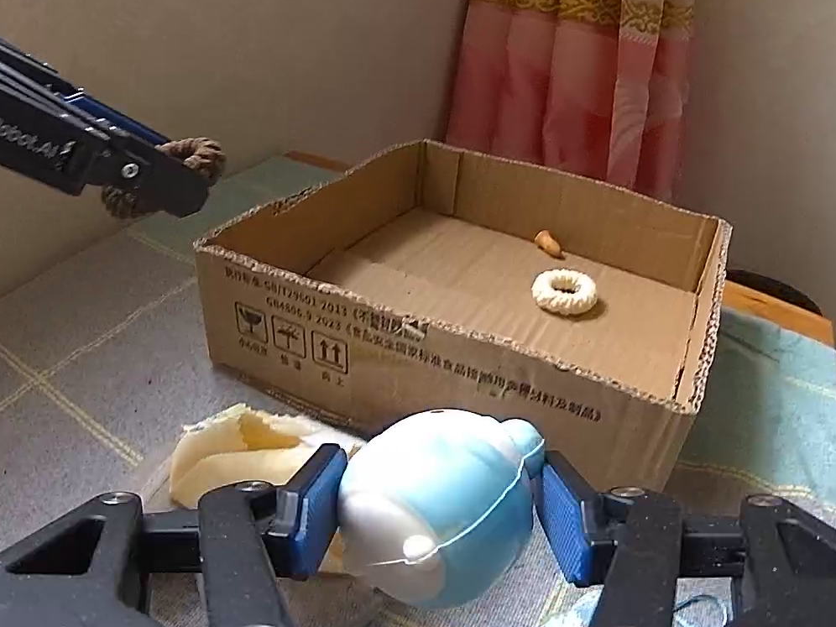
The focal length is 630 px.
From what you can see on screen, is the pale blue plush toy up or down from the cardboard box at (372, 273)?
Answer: down
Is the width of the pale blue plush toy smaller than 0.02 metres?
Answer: no
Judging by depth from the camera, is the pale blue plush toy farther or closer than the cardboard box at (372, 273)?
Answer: closer
